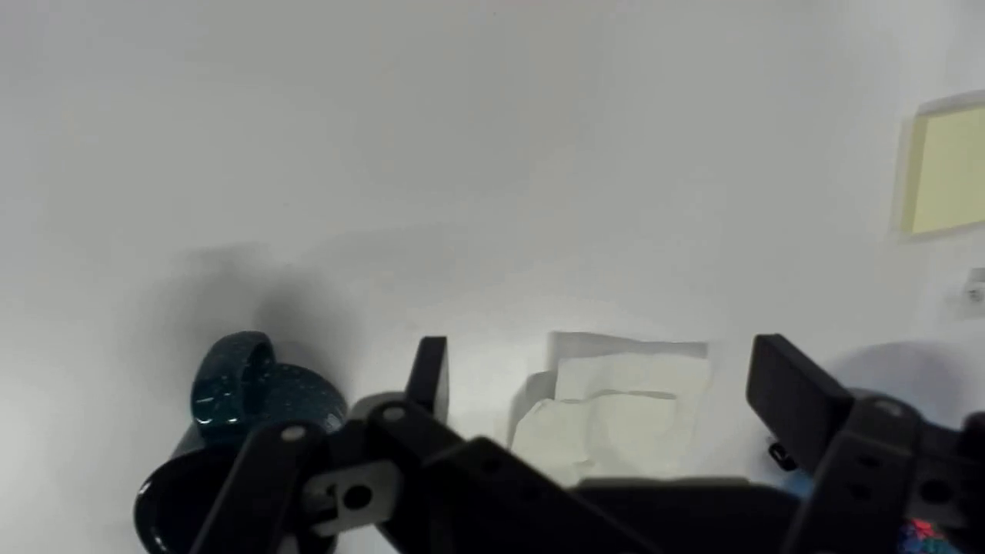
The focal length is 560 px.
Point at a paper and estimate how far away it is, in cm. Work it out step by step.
Pixel: (945, 171)
Edge pixels: (943, 112), (943, 228)
Size in pixels = 228 - 112 = 116 px
Actual size ~ 8.1 cm
Distance = focal length * actual size / size in pixels = 560 * 8.1 / 116 = 39.1 cm
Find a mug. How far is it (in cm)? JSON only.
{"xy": [255, 393], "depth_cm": 33.5}
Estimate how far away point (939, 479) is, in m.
0.111
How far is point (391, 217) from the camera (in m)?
0.343
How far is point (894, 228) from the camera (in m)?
0.385
